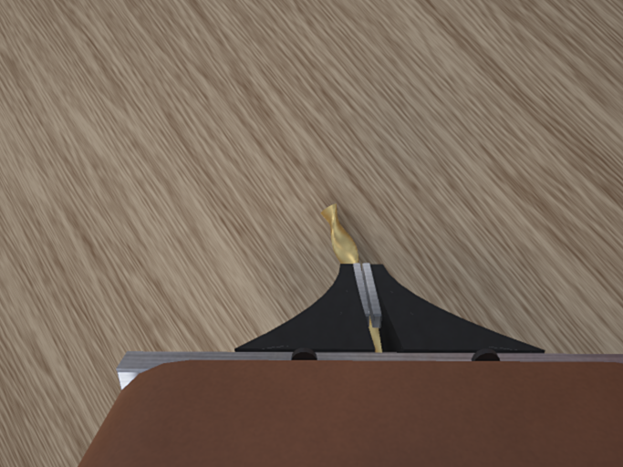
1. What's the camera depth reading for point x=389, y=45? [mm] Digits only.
236
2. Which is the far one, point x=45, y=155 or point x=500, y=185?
point x=45, y=155
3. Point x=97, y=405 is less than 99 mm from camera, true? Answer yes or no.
No.
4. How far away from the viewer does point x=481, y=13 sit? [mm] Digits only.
227
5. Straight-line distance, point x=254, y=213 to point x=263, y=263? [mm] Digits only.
28
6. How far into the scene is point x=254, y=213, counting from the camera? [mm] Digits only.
239
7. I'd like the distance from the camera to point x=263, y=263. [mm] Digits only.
234
